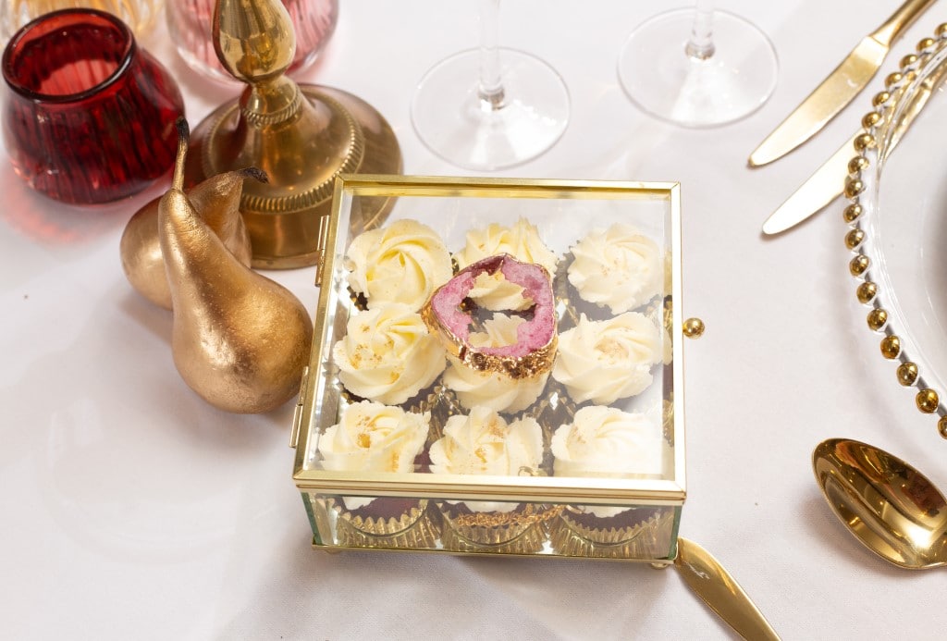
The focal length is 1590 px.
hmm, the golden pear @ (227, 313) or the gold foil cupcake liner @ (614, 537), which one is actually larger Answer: The golden pear.
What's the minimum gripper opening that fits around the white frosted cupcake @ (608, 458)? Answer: 4.0 centimeters.
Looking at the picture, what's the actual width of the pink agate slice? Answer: 4.8 centimeters.
